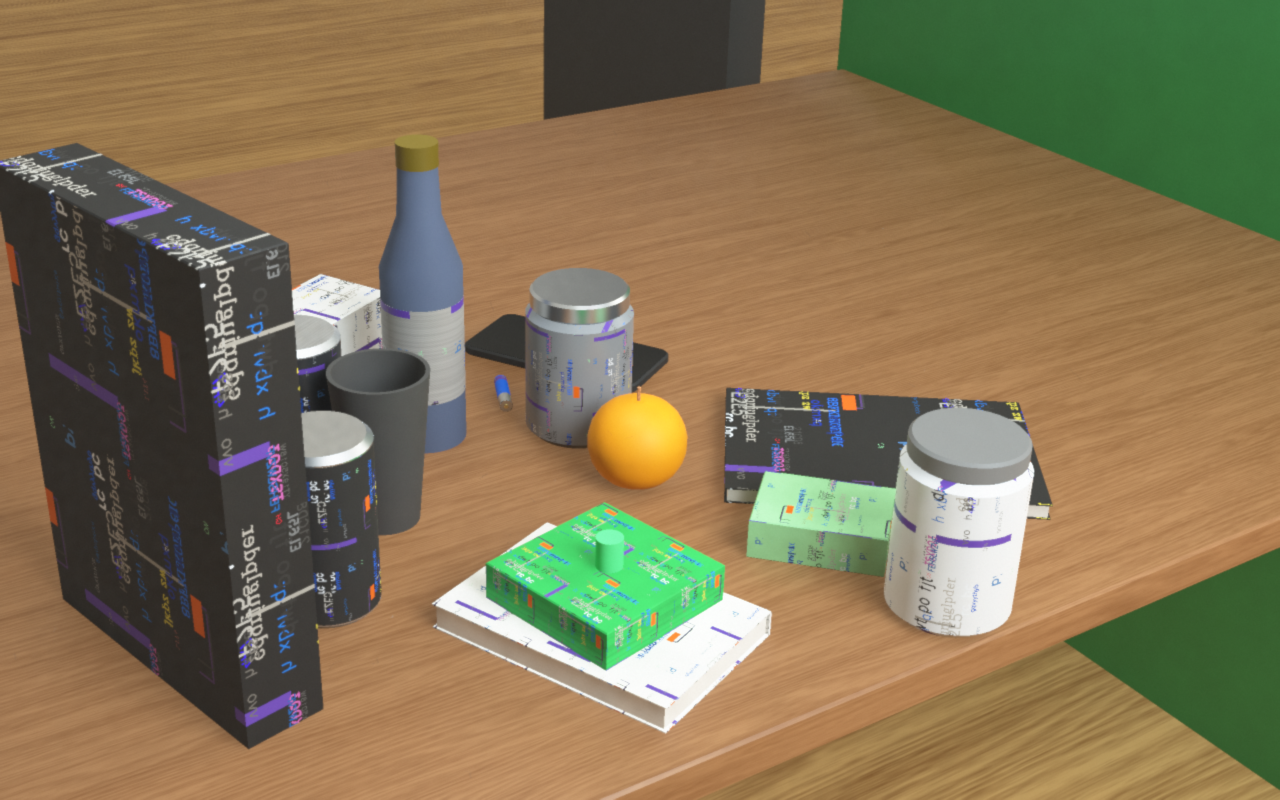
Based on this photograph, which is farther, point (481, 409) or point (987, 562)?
point (481, 409)

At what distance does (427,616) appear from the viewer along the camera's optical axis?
1025 millimetres

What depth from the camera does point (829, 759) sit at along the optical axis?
1.832 metres

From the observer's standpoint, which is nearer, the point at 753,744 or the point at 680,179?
the point at 753,744

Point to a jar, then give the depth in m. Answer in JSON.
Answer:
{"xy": [575, 351], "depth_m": 1.177}

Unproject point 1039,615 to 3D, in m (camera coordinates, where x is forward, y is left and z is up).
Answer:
(1.046, -0.256, -0.138)

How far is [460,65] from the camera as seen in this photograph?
422.1cm

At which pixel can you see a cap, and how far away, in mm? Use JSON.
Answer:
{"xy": [609, 551], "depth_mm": 985}

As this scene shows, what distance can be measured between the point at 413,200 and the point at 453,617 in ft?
1.000

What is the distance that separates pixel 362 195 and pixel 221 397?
900 millimetres

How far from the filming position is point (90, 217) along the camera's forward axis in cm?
83.3

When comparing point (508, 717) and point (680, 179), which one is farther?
point (680, 179)

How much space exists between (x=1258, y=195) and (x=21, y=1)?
3959 millimetres

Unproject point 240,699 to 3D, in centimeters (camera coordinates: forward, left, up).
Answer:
(89.3, 21.9, -16.4)

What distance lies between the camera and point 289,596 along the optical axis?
0.889 m

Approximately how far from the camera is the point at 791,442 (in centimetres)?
121.5

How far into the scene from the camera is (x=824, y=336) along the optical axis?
1410 mm

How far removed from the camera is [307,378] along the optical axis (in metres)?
1.086

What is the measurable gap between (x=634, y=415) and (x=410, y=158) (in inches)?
9.25
